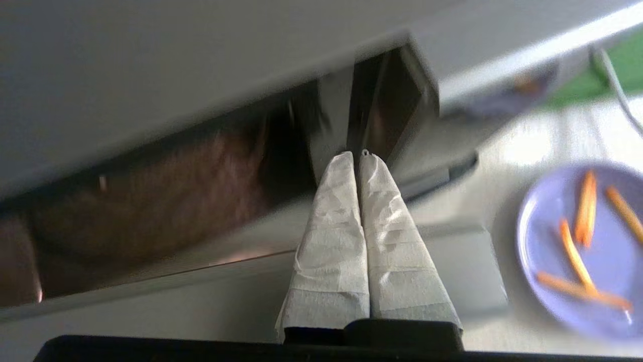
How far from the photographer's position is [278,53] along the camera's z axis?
11.7cm

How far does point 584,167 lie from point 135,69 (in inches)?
18.87

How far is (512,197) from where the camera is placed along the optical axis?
39.9 centimetres

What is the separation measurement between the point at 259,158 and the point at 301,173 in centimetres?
5.1

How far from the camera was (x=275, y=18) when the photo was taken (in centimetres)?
12.0

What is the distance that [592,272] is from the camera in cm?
37.6

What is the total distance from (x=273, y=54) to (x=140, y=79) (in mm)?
49

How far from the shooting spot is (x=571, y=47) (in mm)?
117

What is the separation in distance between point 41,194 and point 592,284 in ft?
1.601

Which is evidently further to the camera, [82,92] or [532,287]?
[532,287]

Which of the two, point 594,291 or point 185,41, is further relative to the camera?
point 594,291

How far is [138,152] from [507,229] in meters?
0.404

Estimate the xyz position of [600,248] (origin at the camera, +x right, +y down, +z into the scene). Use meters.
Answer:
(0.331, 0.082, 0.383)

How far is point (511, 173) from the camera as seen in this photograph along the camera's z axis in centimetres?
40.6

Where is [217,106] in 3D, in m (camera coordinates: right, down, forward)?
(-0.037, -0.026, 0.115)

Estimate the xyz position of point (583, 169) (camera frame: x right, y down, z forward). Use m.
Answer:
(0.321, -0.014, 0.396)

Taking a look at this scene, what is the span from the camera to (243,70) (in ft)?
0.381

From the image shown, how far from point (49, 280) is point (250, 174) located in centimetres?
25.1

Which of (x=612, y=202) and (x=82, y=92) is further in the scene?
(x=612, y=202)

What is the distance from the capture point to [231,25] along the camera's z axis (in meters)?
0.120

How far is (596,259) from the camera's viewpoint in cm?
38.0
